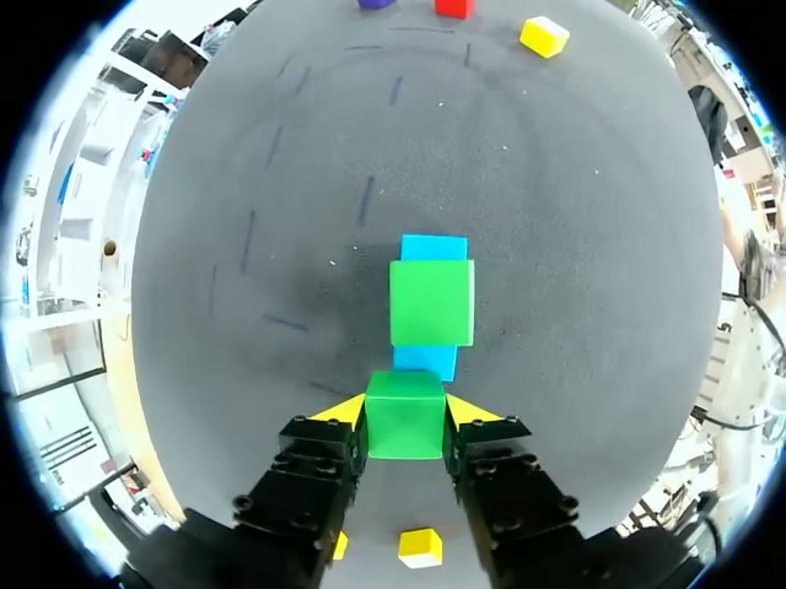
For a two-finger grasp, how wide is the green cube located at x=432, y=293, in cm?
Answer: 3cm.
